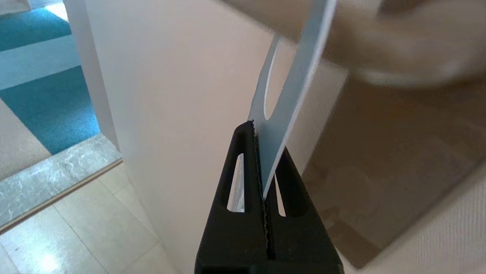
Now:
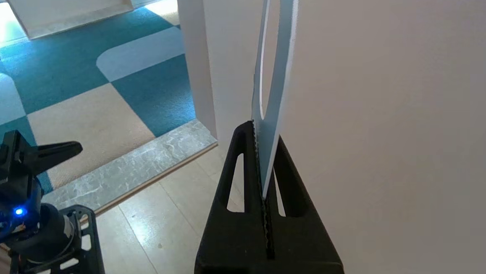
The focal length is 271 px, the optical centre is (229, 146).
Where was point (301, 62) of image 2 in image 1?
[162, 84]
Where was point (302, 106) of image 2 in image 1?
[169, 128]
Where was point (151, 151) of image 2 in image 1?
[44, 171]
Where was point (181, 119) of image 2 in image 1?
[84, 134]
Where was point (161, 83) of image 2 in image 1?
[61, 94]
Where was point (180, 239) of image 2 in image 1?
[76, 268]
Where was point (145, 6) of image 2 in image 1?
[46, 7]
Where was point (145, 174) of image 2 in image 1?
[36, 198]
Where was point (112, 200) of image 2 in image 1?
out of view
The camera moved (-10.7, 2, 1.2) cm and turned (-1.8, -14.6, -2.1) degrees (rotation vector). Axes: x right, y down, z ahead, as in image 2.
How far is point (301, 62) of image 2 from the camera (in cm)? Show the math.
Same point in image 1: (162, 84)
Lens distortion: small
Without the rotation = (162, 84) rotated by (1.8, 14.6, 2.1) degrees = (235, 76)
Parallax in x = 235 - 301 = -66 px
Pixels from centre = 235 - 229 = 6 px
Depth = (focal length * move right - pixels from centre * move ahead) / parallax = (271 * (-10.7) - 6 * 1.2) / (-66) = (-2899.7 - 7.2) / (-66) = -2906.9 / (-66) = 44.0 cm
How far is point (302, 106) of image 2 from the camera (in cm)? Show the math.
Same point in image 1: (169, 128)
Lens distortion: small
Without the rotation = (169, 128) rotated by (1.8, 14.6, 2.1) degrees = (240, 119)
Parallax in x = 240 - 302 = -62 px
Pixels from centre = 240 - 229 = 11 px
Depth = (focal length * move right - pixels from centre * move ahead) / parallax = (271 * (-10.7) - 11 * 1.2) / (-62) = (-2899.7 - 13.2) / (-62) = -2912.9 / (-62) = 47.0 cm
